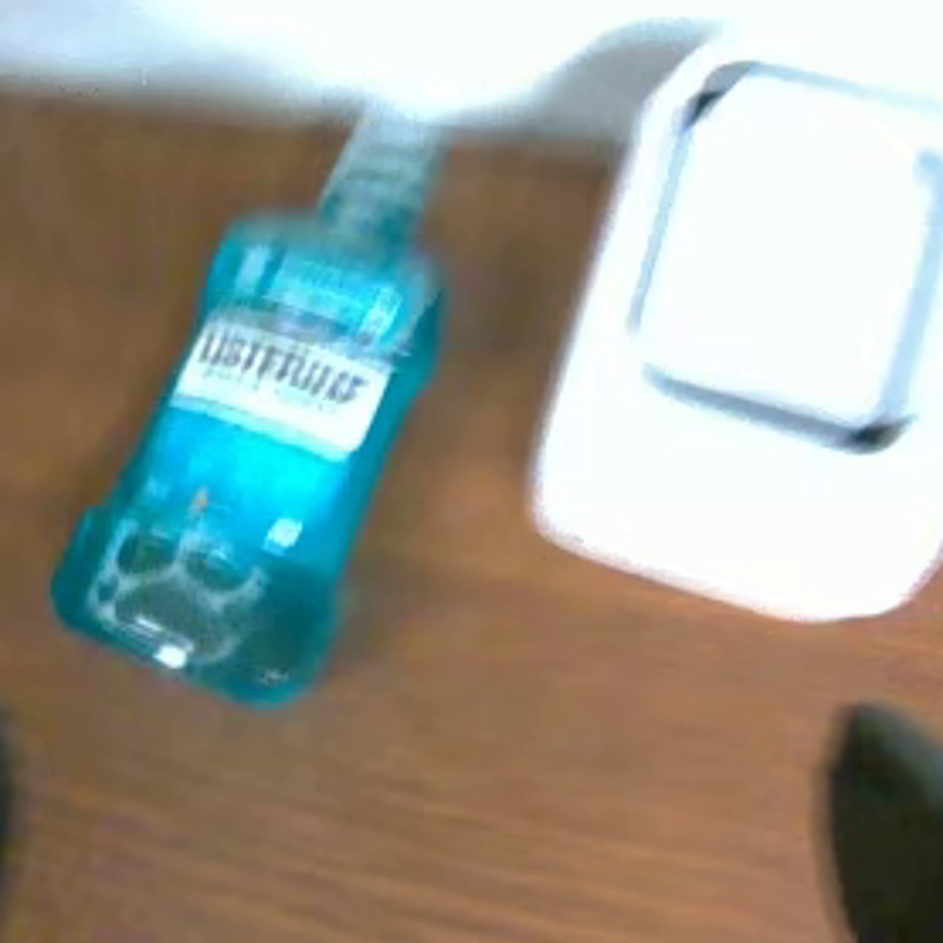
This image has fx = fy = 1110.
Based on the photo, is the bottle too wide to grip with fingers that open to 13cm? Write 1 for yes and 0 for no.
0
To bring the white scanner over to the bottle, does the robot need to move it down or up in the image?
Down
Quick one: in the image, is the bottle right of the white scanner or left of it?
Left
